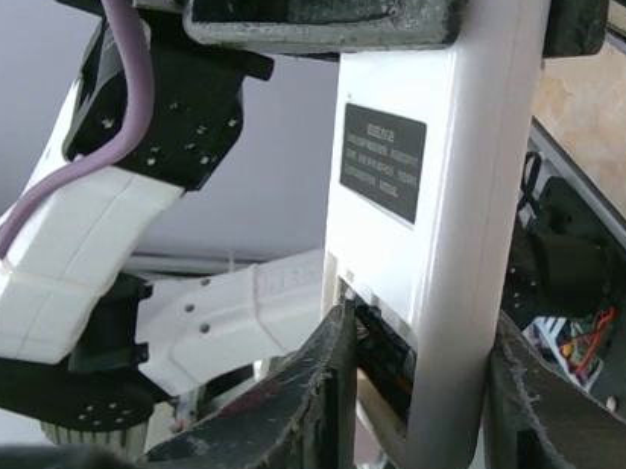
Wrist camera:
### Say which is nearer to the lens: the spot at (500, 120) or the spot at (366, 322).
the spot at (500, 120)

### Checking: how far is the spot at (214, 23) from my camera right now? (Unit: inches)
6in

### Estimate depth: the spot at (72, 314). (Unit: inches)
15in

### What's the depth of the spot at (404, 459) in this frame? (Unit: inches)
5in

